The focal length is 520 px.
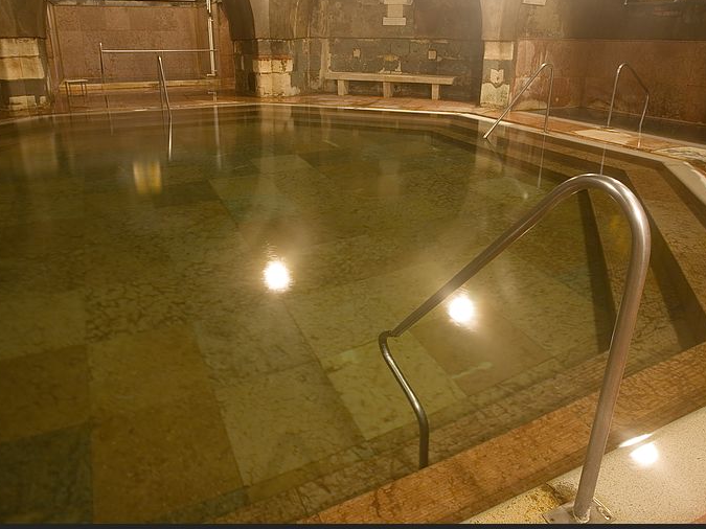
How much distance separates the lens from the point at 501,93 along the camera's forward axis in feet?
30.0

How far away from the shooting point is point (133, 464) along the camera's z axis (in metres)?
1.81

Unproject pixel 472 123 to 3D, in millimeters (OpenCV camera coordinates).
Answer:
(1838, -2176, 8074)

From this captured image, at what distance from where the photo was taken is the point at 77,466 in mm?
1784

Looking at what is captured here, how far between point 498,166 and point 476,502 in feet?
15.0

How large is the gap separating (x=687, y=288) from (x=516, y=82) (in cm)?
703

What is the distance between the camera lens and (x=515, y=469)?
1.58 meters

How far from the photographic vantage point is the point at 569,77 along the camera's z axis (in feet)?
31.2

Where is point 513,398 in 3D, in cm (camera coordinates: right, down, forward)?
(65, 54, 215)

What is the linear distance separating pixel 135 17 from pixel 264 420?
15262mm

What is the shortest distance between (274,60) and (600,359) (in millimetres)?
9496

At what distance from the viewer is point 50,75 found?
918cm

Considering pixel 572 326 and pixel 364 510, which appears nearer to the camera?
pixel 364 510

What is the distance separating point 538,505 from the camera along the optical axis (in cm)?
134

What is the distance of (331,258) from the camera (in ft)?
11.0

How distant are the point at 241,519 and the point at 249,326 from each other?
115 cm

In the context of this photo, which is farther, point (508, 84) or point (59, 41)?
point (59, 41)

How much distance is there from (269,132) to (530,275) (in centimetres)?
504

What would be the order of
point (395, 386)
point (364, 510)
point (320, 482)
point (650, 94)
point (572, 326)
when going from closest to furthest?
point (364, 510) → point (320, 482) → point (395, 386) → point (572, 326) → point (650, 94)

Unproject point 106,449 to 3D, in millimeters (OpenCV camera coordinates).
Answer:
(-876, 654, 1859)

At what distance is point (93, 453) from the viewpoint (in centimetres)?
184

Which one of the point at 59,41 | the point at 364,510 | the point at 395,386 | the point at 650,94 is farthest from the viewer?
the point at 59,41

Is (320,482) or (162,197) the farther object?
(162,197)
